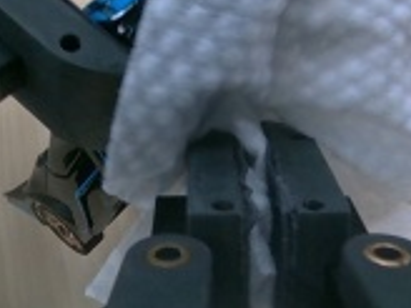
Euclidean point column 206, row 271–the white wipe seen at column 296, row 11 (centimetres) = 5
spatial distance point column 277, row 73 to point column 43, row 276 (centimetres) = 16
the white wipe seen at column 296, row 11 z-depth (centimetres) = 9
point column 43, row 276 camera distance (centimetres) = 22
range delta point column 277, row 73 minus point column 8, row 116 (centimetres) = -21
